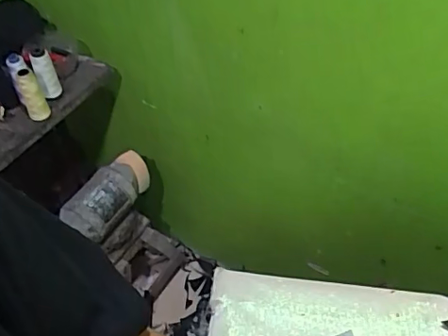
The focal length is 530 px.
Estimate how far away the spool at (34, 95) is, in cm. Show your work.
Edges: (18, 70), (43, 121)
Actual size ≈ 12.3 cm
Size in pixels = √((43 - 18)² + (121 - 70)²) = 57 px
Depth = focal length · actual size / size in pixels = 530 · 12.3 / 57 = 114.4 cm
